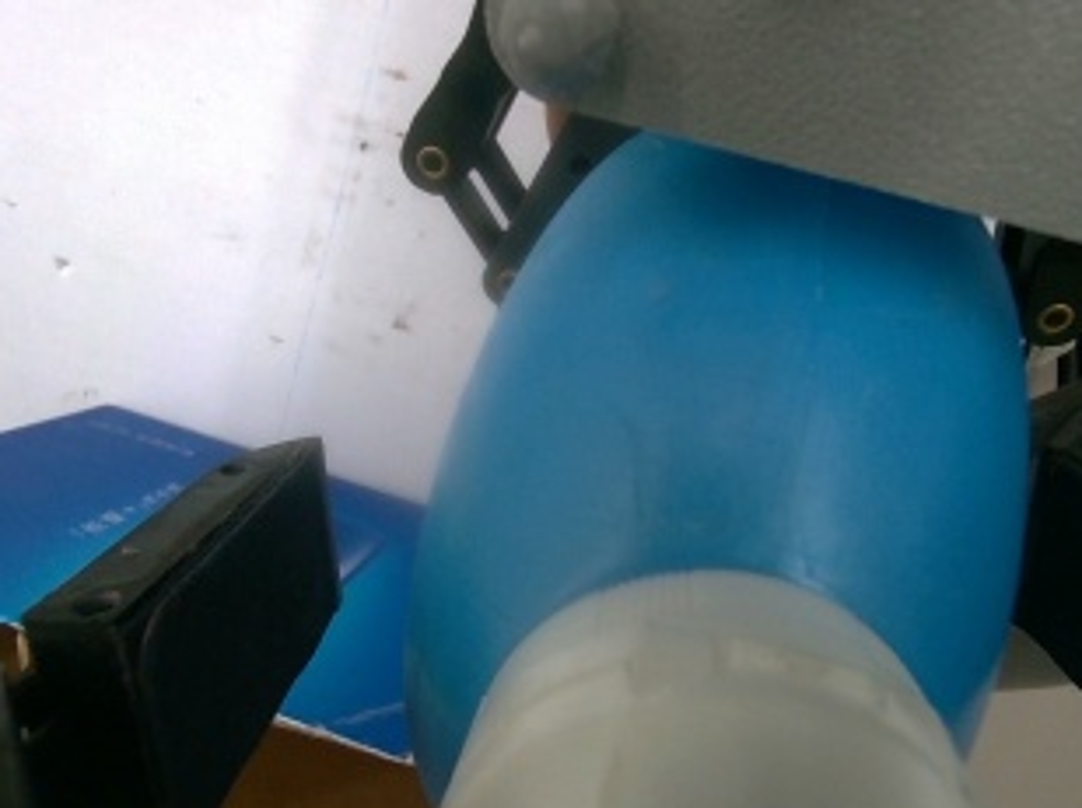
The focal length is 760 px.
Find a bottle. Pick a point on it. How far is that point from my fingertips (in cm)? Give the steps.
Where the fingertips would meet: at (661, 471), depth: about 11.4 cm
Bottle: at (716, 585), depth: about 6.1 cm
Forward = object depth - fingertip depth = 6.1 - 11.4 = -5.3 cm
Right of the fingertips: about 0.0 cm
Down from the fingertips: about 0.6 cm
Total distance = sqrt(forward^2 + right^2 + down^2) = sqrt((-5.3)^2 + 0.0^2 + 0.6^2) = 5.3 cm
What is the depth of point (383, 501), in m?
0.346
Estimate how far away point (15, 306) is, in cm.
34.4
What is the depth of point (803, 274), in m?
0.067
